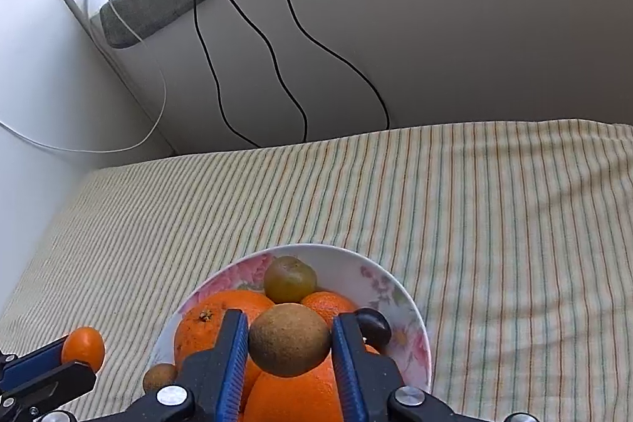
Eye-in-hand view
Q1. Relative to the small brown round fruit at pixel x=289, y=340, is the floral plate at pixel x=399, y=296 on the left or the right in the image?
A1. Right

Q2. The green-brown fruit at pixel x=289, y=279 is the goal; which way does the small brown round fruit at pixel x=289, y=340 move relative to the camera: farther or closer?
A2. Farther

Q3. In camera depth, does carrying the small brown round fruit at pixel x=289, y=340 to the floral plate at pixel x=399, y=296 take it farther from the lens or closer to the lens?
A3. Farther

Q4. Moving the floral plate at pixel x=399, y=296 horizontally to reach the green-brown fruit at pixel x=289, y=279: right or left?
A4. Left

